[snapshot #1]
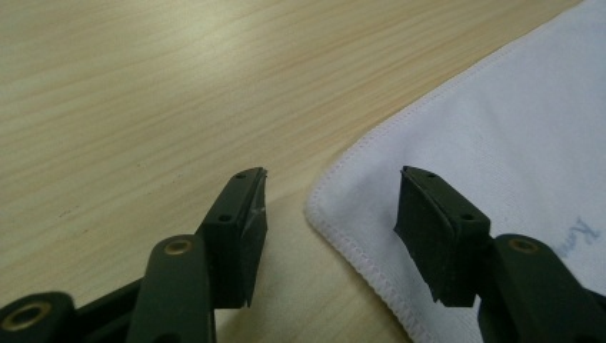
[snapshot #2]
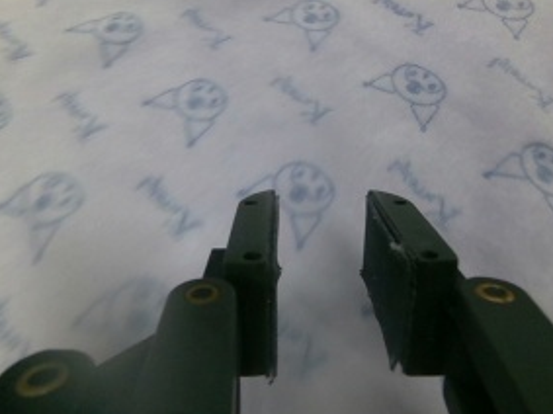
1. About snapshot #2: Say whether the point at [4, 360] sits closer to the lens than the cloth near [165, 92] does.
Yes
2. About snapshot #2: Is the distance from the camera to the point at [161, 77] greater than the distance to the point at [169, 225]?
Yes
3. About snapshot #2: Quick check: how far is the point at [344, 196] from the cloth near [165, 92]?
Roughly 89 millimetres
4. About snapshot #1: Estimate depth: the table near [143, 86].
Roughly 150 millimetres
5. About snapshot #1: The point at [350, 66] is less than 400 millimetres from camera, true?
Yes
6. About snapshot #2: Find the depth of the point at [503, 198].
Roughly 152 millimetres
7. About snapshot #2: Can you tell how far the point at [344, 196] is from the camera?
Roughly 157 millimetres
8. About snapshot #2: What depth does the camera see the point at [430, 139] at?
Roughly 166 millimetres
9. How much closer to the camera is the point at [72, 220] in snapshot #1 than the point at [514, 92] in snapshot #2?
57 millimetres
